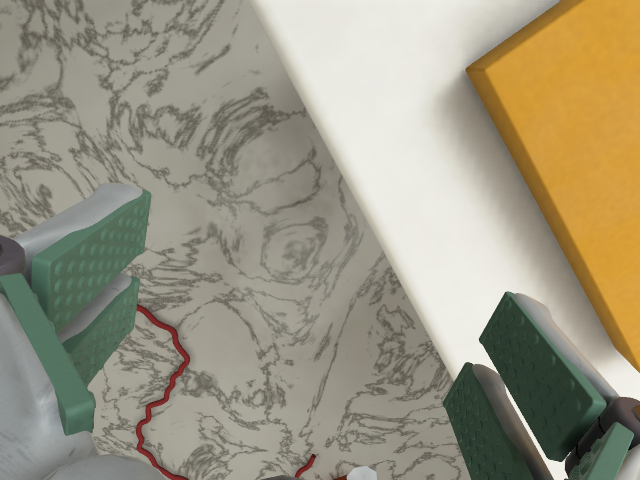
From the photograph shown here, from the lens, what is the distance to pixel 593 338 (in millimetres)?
380

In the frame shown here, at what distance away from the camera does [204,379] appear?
134.2 centimetres

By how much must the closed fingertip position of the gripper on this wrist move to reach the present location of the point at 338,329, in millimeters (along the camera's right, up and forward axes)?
(59, -253, 1118)

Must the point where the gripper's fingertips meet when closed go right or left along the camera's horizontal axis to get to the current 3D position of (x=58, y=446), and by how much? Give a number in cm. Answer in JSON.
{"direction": "left", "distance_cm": 3.1}

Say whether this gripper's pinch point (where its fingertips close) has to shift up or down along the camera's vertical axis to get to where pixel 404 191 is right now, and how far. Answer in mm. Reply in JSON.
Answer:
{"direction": "up", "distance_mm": 62}

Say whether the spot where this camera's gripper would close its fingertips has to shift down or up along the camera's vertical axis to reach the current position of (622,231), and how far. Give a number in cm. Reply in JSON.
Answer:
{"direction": "up", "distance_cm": 2.9}

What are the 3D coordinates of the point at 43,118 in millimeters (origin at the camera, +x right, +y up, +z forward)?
(-687, 302, 1012)

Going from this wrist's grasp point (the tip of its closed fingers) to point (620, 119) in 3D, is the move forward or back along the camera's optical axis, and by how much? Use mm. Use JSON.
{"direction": "forward", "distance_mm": 128}

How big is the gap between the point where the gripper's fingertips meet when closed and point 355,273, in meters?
1.046

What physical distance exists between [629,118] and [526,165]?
0.211ft

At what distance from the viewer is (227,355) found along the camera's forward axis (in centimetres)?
130.0

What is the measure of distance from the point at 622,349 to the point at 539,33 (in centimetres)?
28.1

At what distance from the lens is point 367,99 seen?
0.978ft

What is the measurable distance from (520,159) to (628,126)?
0.212 feet

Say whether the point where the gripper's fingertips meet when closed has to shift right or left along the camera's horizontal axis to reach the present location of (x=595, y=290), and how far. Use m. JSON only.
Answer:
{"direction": "right", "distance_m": 0.219}

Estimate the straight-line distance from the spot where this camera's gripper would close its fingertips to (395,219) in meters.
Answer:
0.215

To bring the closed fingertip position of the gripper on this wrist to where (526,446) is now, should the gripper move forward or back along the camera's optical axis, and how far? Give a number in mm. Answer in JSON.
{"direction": "back", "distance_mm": 22}

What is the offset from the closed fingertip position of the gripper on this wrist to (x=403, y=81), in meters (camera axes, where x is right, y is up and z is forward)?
(0.062, 0.137, 0.158)

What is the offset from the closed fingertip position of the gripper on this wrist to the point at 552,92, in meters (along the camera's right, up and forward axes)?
(0.148, 0.116, 0.122)

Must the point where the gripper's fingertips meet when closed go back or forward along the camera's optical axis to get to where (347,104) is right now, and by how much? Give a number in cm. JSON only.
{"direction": "forward", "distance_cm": 16.5}
